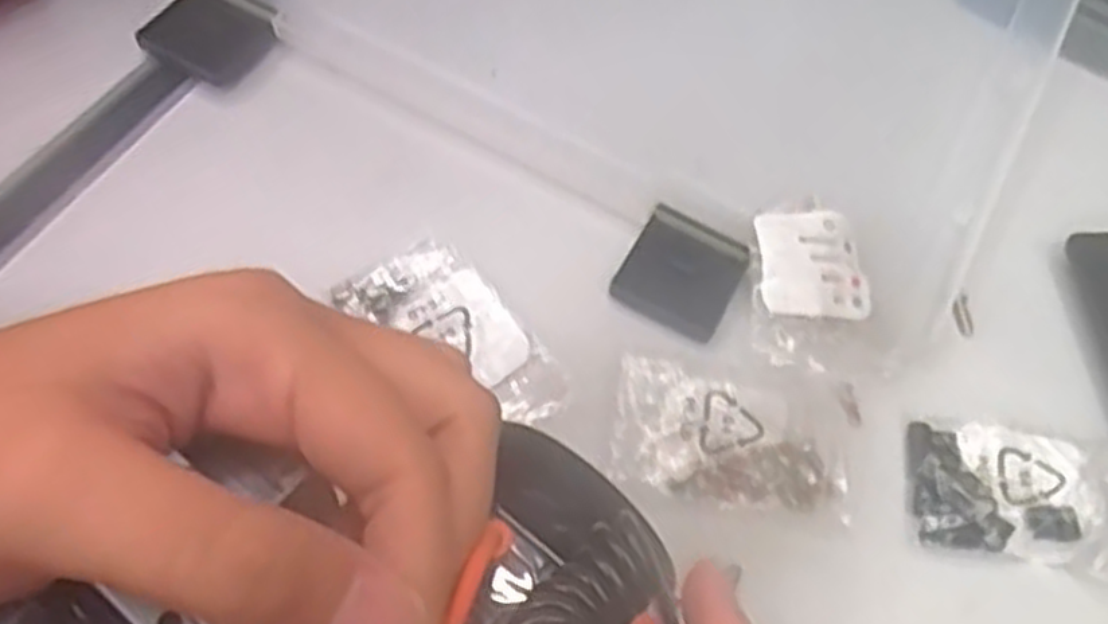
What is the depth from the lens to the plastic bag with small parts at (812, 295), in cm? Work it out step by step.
Edge pixels: (811, 197), (811, 371)
Actual size parallel to the image plane: about 5.7 cm
Apparent size = 371 - 197 = 174 px
Focal length: about 1000 px
Depth = focal length * actual size / apparent size = 1000 * 5.7 / 174 = 32.8 cm
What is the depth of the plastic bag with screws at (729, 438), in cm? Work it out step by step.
Edge pixels: (614, 418), (844, 467)
Actual size parallel to the image plane: about 7.1 cm
Apparent size = sqrt((844 - 614)^2 + (467 - 418)^2) = 235 px
Depth = focal length * actual size / apparent size = 1000 * 7.1 / 235 = 30.2 cm
